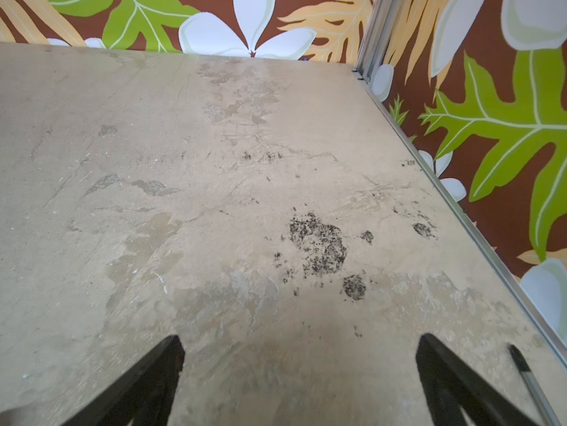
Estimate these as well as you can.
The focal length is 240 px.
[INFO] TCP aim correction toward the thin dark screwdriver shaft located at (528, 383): 15.8 cm right / 8.3 cm down
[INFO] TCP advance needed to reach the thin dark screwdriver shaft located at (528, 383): 3.6 cm
